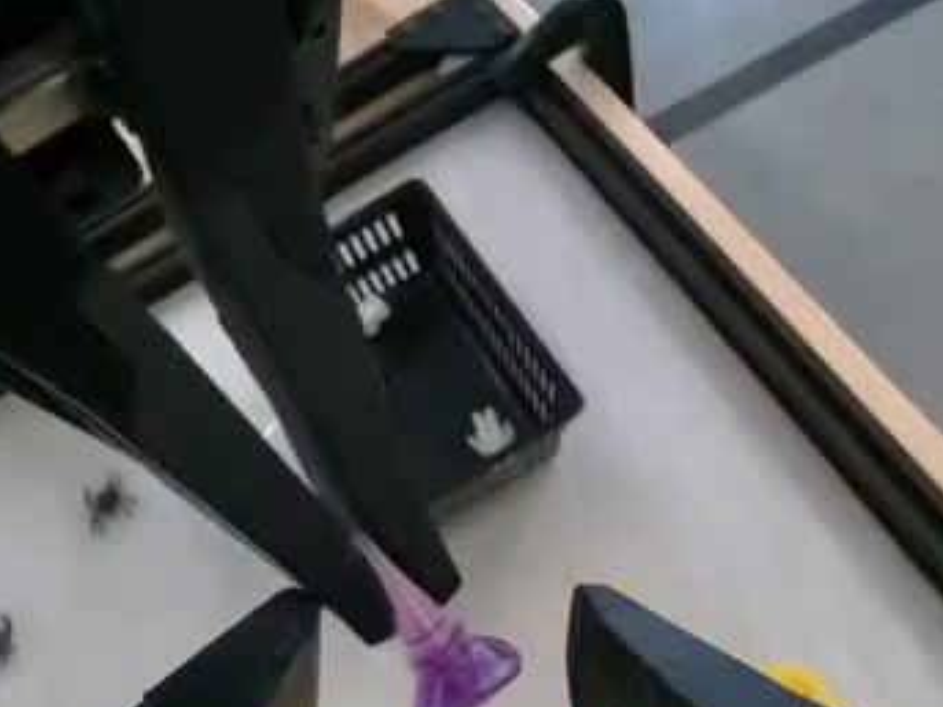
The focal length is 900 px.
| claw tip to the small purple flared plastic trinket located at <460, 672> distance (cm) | 1.2 |
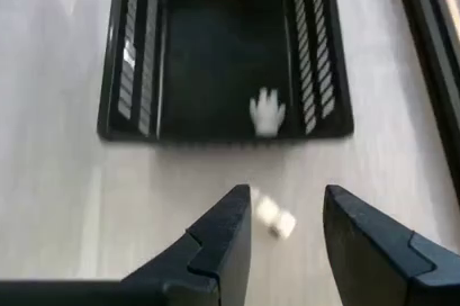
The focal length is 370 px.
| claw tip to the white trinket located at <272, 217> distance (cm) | 9.4 |
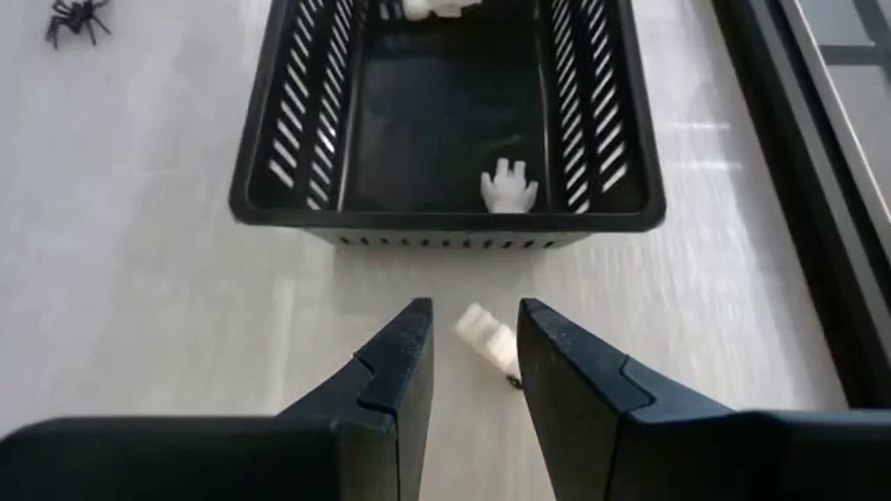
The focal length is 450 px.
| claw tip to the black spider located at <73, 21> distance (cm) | 24.5 |
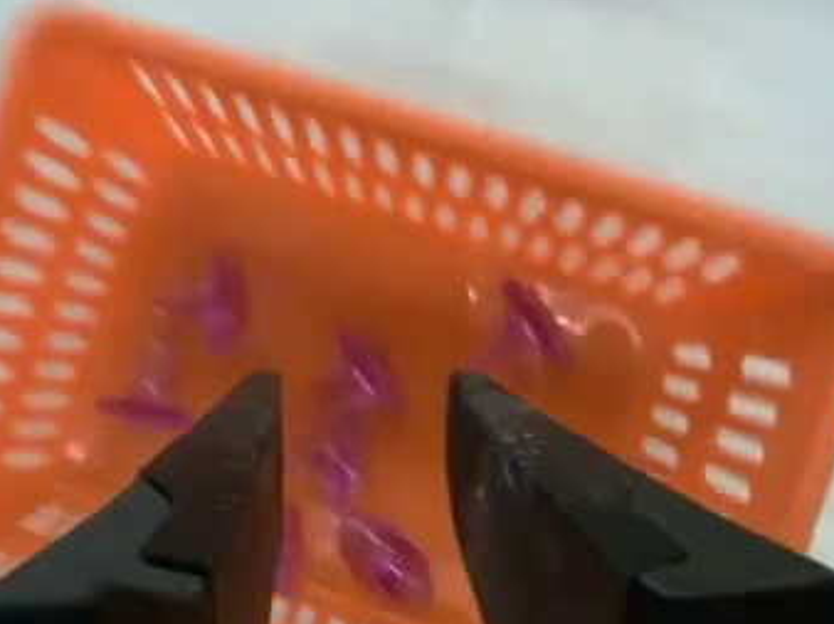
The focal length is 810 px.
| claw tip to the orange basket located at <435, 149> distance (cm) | 5.2 |
